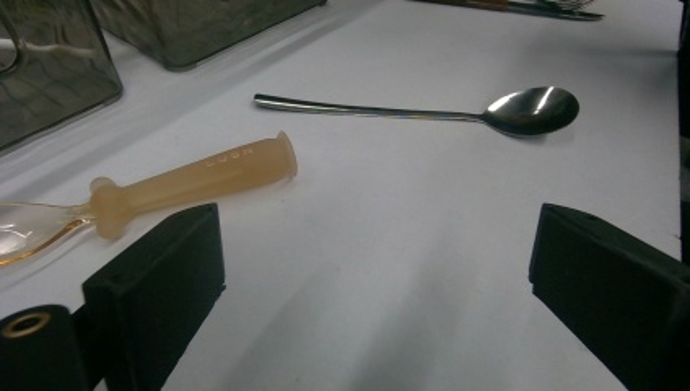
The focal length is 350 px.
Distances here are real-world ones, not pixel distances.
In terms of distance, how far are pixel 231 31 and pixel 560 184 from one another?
21.2cm

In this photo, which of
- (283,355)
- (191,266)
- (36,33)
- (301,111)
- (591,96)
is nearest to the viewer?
(191,266)

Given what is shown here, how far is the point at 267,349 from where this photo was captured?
12.0 centimetres

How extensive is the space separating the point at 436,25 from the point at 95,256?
284 millimetres

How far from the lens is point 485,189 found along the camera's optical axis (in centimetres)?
18.1

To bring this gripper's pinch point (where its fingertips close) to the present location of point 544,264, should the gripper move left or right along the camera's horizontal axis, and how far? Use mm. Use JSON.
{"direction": "right", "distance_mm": 35}

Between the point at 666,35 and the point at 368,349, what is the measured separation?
1.400 ft

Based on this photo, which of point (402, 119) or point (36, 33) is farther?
point (402, 119)

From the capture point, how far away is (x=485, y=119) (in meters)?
0.213

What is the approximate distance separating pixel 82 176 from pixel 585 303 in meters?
0.183

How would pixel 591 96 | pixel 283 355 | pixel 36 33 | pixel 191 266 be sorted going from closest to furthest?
pixel 191 266, pixel 283 355, pixel 36 33, pixel 591 96

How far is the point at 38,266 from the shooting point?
0.411 feet

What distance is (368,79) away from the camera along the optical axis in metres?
0.228

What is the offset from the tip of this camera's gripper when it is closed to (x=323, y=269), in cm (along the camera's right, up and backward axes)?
(-1.8, -2.2, -2.7)

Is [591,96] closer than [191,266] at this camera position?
No

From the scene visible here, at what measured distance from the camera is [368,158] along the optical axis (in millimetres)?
183

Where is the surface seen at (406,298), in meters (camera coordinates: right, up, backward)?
(0.024, -0.040, -0.138)

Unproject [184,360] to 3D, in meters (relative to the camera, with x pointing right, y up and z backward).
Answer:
(-0.052, -0.053, -0.114)

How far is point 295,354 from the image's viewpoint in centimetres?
12.0

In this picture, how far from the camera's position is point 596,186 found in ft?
0.640

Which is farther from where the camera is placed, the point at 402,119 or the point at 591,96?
the point at 591,96

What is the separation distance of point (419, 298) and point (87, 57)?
0.181 meters

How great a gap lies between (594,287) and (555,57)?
0.923 ft

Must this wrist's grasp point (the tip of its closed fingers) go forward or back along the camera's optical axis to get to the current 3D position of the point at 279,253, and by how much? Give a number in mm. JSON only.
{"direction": "forward", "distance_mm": 29}

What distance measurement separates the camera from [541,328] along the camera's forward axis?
139mm

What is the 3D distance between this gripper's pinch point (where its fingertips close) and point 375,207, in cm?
5.0

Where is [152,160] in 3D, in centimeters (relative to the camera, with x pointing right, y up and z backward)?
(-8.9, 1.6, -16.2)
